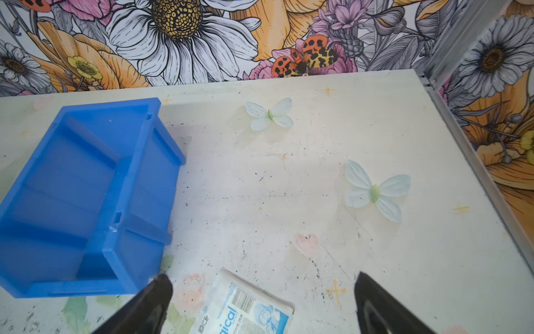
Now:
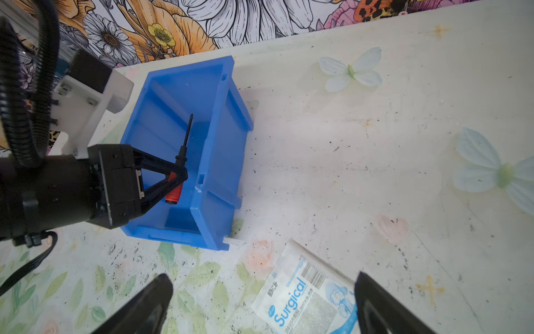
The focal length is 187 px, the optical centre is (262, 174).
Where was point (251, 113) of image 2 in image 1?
[182, 148]
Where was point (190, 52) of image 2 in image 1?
[120, 86]
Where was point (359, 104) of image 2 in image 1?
[278, 141]
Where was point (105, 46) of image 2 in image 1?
[6, 71]
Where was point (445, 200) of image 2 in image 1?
[340, 215]
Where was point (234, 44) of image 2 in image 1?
[168, 83]
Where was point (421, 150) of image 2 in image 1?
[323, 177]
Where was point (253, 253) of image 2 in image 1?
[183, 291]
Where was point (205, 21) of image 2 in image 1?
[136, 60]
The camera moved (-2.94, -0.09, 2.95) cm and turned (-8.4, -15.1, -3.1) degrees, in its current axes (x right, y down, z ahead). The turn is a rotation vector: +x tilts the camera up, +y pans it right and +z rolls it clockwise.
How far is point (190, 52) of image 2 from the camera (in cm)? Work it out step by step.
Match in image 1: (120, 86)
Lens distortion: small, but non-square pixels can throw off triangulation
Depth ≈ 51.3 cm
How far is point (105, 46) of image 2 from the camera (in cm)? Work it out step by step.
Match in image 1: (6, 71)
Lens distortion: small, but non-square pixels can throw off triangulation
Depth ≈ 54.6 cm
